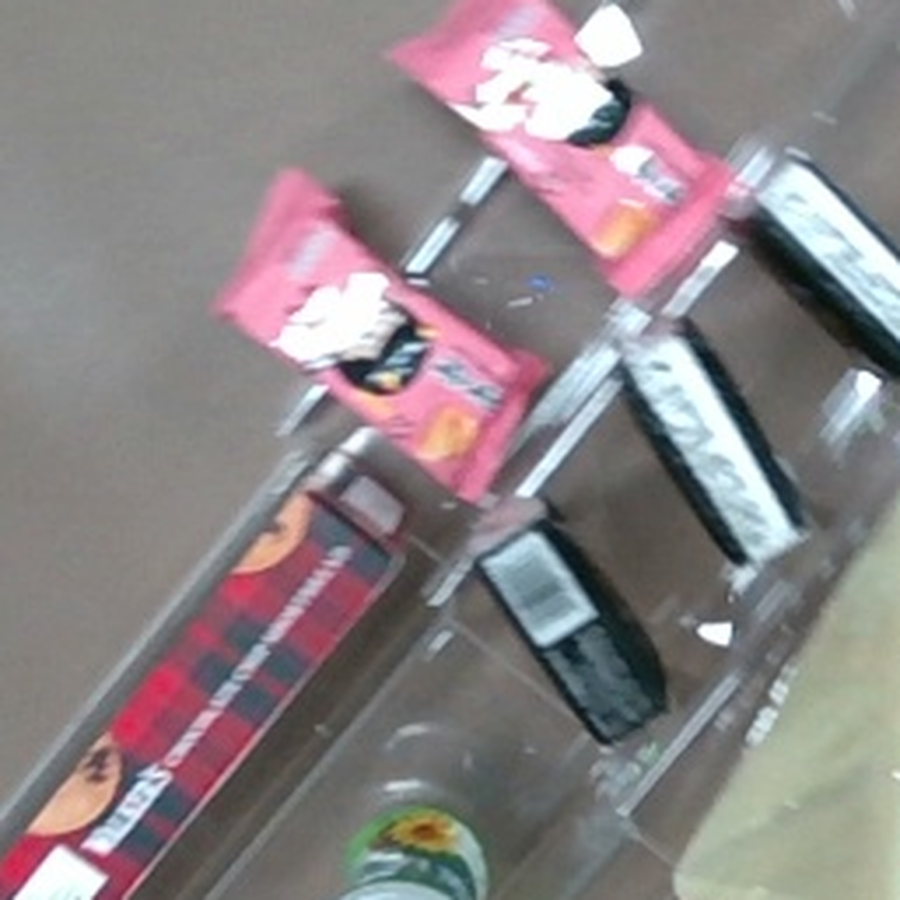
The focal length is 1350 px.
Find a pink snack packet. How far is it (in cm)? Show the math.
Position in the image: (502, 64)
Edge pixels: (448, 11), (697, 252)
Apparent size = √((697 − 448)² + (252 − 11)²) = 347 px
Physical size ≈ 12.1 cm
Depth = focal length × physical size ÷ apparent size = 1350 × 12.1 ÷ 347 = 47.1 cm
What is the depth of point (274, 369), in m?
0.54
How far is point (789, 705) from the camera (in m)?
0.39
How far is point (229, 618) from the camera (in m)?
0.44
